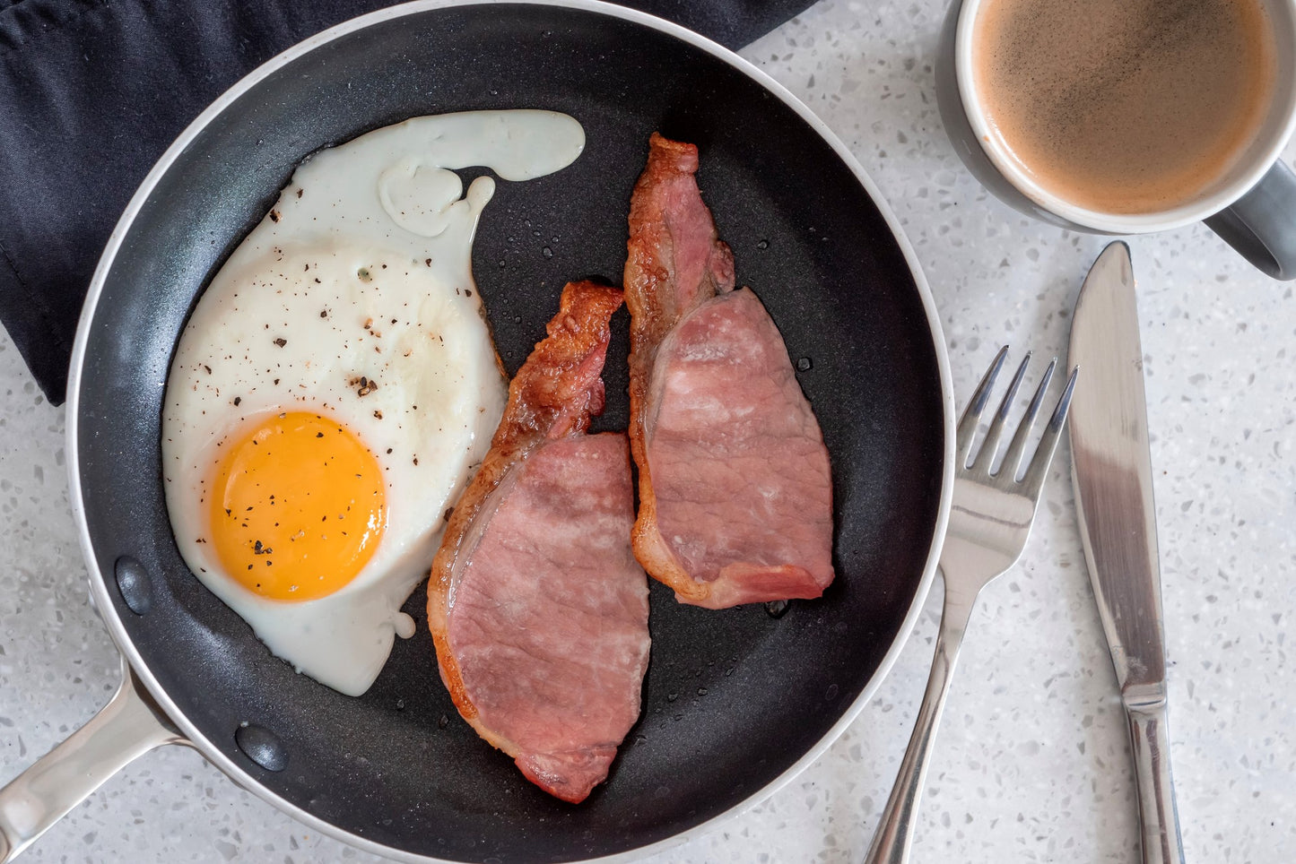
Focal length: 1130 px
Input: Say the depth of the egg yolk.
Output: 28.7 centimeters.
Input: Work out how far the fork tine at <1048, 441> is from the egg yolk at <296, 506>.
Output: 19.7 centimeters.
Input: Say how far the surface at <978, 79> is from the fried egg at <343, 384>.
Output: 17.7 centimeters.
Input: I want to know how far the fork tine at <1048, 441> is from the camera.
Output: 29.9 centimeters.
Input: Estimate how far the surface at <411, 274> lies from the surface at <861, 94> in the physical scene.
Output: 13.2 centimeters.
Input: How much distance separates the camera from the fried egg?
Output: 29.2 centimeters.
